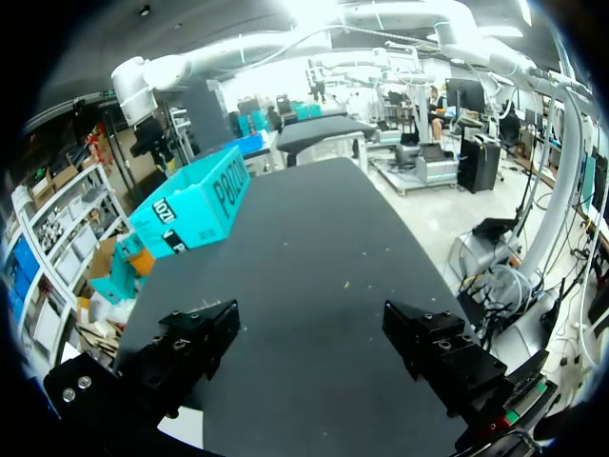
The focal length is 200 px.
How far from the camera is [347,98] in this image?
11.945 feet

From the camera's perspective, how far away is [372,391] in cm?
17.2

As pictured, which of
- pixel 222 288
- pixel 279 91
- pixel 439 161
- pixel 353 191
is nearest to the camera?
pixel 222 288

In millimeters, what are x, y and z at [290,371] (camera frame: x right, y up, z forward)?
(-24, -176, 213)

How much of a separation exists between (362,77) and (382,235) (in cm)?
222.5

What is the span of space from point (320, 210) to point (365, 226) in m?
0.127

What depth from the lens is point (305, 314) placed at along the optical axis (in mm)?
279

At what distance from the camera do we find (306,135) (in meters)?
1.378

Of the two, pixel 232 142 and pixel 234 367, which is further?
pixel 232 142

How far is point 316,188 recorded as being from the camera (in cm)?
59.1

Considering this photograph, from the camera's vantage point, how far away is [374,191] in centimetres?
51.2

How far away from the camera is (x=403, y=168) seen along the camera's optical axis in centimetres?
207.9

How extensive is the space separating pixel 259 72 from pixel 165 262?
16.008ft

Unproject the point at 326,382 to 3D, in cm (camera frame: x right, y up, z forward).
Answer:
(2.1, -17.8, 19.4)

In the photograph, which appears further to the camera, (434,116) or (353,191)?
(434,116)

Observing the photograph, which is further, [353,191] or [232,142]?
[232,142]

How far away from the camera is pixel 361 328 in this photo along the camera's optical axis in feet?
0.796

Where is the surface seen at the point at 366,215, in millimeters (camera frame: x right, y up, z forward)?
(127, 40, 434)

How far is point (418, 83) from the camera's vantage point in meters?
1.271

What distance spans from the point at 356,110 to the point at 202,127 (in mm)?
3436

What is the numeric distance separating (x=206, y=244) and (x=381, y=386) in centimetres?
48.6

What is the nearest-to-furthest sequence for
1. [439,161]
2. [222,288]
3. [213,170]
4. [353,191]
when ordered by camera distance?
[222,288], [213,170], [353,191], [439,161]

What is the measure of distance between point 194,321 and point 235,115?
2146 millimetres
